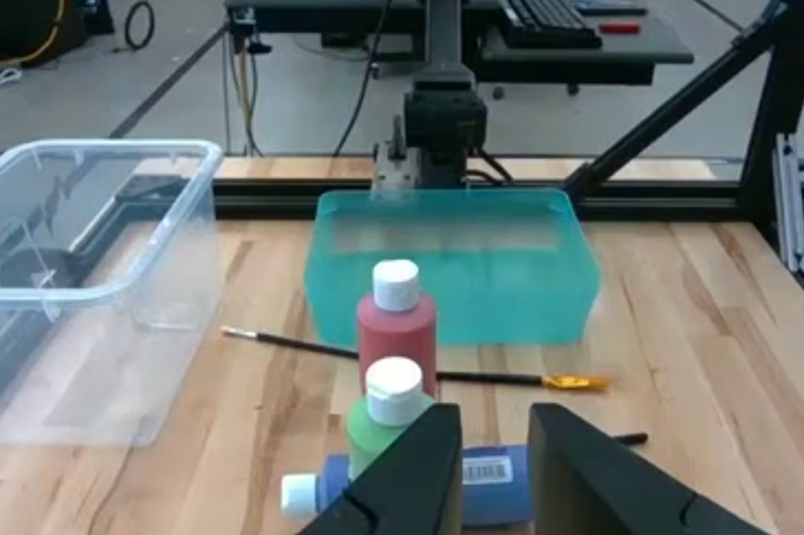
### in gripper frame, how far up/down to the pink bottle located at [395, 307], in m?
Down by 0.089 m.

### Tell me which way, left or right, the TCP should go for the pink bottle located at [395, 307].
Left.

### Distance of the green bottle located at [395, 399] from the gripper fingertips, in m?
0.228 m.

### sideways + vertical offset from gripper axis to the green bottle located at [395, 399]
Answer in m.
Left by 0.029 m, then down by 0.099 m.

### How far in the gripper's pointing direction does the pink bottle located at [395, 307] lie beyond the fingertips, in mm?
301 mm.

